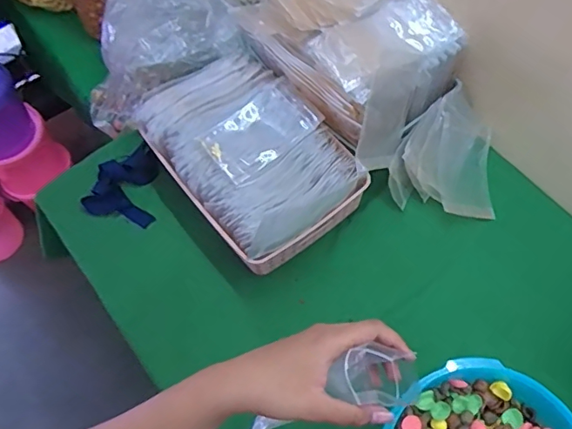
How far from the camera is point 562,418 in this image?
0.506m

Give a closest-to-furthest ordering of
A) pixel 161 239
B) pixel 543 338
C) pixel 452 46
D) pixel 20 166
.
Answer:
1. pixel 543 338
2. pixel 452 46
3. pixel 161 239
4. pixel 20 166

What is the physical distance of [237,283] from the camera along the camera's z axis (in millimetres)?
775

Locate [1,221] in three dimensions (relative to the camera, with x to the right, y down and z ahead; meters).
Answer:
(-0.831, 0.023, 1.590)

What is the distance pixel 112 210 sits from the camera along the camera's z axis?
0.853 meters

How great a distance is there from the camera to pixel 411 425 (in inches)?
19.69

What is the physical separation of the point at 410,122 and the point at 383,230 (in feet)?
0.573

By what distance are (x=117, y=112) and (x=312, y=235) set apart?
0.498m

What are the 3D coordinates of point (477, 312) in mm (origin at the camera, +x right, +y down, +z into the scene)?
(275, 141, 708)

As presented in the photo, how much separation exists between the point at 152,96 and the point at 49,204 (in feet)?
0.785

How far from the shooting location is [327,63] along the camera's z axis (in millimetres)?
697

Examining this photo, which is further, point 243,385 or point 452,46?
point 452,46

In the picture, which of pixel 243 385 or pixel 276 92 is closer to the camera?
pixel 243 385

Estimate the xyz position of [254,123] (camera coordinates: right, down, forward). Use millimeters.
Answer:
(-46, -138, 789)

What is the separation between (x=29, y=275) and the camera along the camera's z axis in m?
1.653

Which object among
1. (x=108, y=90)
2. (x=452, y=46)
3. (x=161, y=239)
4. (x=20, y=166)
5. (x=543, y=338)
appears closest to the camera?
(x=543, y=338)

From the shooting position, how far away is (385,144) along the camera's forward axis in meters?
0.768

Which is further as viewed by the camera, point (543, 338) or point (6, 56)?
point (6, 56)

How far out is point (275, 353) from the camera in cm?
41.5

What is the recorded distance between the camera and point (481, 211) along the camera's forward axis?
2.570ft

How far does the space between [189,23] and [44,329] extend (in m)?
1.108

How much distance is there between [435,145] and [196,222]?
0.395 m

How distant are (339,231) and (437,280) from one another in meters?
0.167
